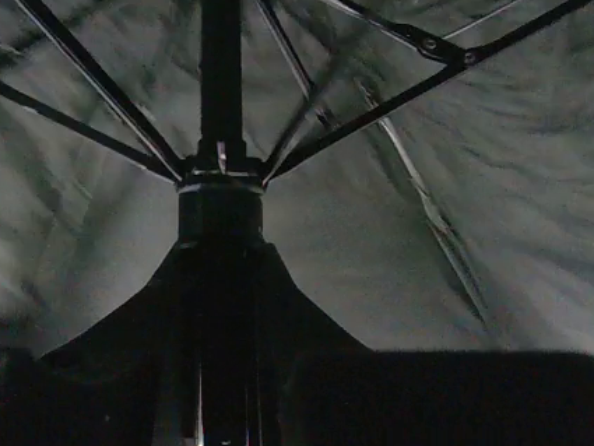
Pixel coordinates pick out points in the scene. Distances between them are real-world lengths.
measured distance pixel <84, 214> to pixel <426, 329>:
0.328 metres.
pixel <447, 167> depth estimate:
0.478 metres.
viewer distance to pixel <494, 213>:
0.497 metres.
viewer distance to pixel <473, 337>:
0.536 metres.
pixel <419, 292> z-depth:
0.518 metres.
depth to pixel <387, 322>:
0.523 metres.
